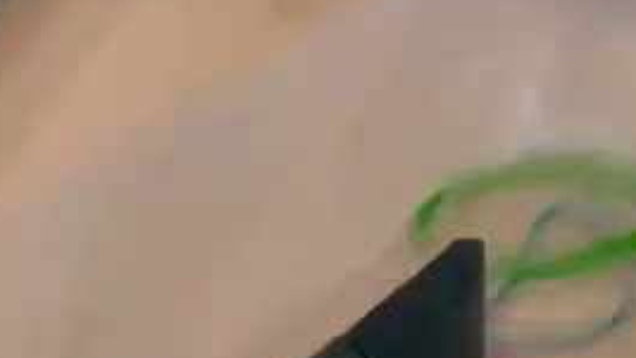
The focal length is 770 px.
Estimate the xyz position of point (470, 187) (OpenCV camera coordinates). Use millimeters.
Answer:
(45, 3, 223)

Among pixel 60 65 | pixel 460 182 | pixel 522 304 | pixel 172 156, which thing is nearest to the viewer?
pixel 522 304

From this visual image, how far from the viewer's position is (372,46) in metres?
0.260

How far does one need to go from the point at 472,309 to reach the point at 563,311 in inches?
4.89

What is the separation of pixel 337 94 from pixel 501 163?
0.195 ft

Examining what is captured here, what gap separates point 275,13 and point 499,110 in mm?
90

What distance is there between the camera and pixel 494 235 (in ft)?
0.700

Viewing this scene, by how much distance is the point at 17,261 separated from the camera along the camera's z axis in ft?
0.796

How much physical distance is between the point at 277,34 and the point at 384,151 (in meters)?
0.063

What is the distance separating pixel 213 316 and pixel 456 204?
73 millimetres

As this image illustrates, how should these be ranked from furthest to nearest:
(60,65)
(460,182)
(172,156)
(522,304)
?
(60,65) → (172,156) → (460,182) → (522,304)

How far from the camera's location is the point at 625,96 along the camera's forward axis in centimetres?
23.0

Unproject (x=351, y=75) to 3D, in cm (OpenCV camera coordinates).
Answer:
(1.2, -3.4, 25.5)

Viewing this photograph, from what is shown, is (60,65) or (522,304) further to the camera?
(60,65)

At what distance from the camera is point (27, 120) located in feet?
0.889

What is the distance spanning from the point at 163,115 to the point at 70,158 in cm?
3.0

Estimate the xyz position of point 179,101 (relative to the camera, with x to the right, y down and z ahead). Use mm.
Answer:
(-43, -25, 263)

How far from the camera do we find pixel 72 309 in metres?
0.231

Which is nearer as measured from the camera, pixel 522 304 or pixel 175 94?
pixel 522 304

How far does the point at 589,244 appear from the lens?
0.675ft

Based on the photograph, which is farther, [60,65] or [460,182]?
[60,65]

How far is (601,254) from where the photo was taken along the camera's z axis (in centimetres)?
20.4

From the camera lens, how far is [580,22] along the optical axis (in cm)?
24.9
